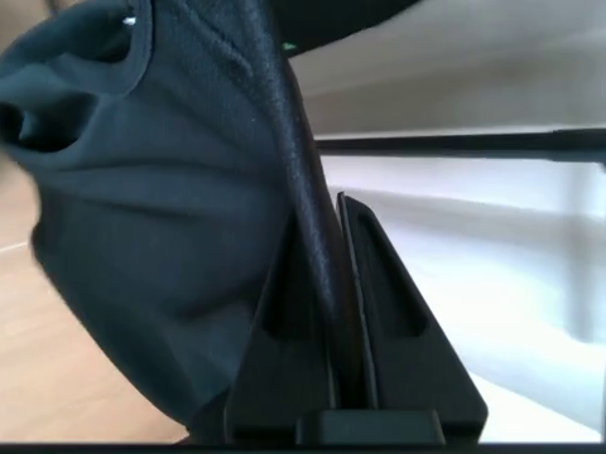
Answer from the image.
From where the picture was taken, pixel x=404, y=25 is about 572 mm away.
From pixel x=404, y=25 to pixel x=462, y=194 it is 260 mm.
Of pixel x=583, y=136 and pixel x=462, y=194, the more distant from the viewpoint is pixel x=462, y=194.
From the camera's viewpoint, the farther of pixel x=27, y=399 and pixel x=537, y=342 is pixel x=27, y=399.
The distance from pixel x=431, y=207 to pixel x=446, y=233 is 56 mm.
